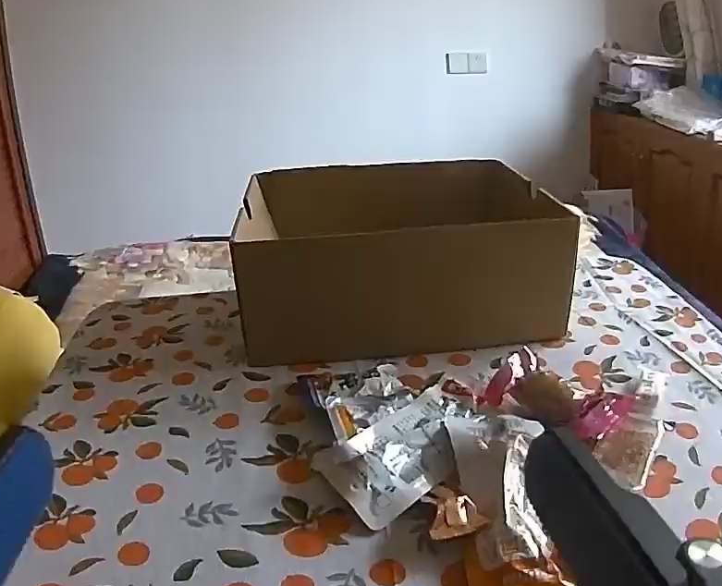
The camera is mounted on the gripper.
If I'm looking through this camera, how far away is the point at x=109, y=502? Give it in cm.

34 cm, roughly.

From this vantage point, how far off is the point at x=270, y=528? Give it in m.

I'd say 0.33 m.

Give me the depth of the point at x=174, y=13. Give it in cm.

Somewhere near 189 cm.

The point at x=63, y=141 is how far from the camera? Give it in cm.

Depth: 202 cm.

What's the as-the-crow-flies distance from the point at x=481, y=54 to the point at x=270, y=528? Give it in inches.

Approximately 86 in.

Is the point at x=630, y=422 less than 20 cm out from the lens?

no

